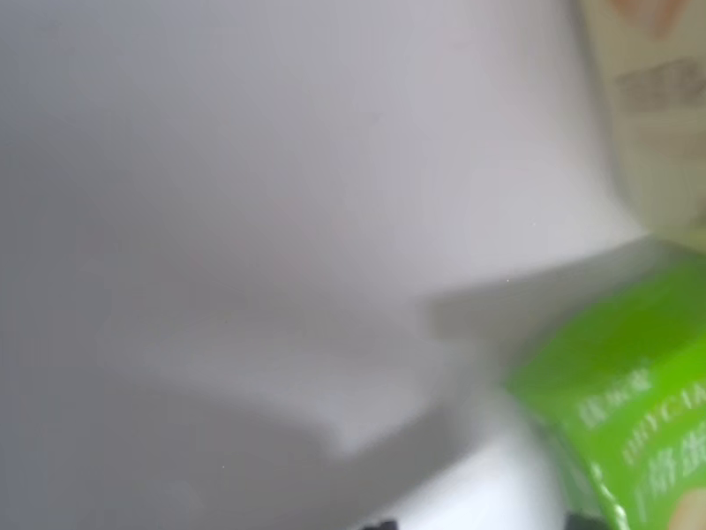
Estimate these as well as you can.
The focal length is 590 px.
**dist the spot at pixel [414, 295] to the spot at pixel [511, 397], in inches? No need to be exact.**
Best guess: 1 in.

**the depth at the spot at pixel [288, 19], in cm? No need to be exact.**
Close to 10 cm.

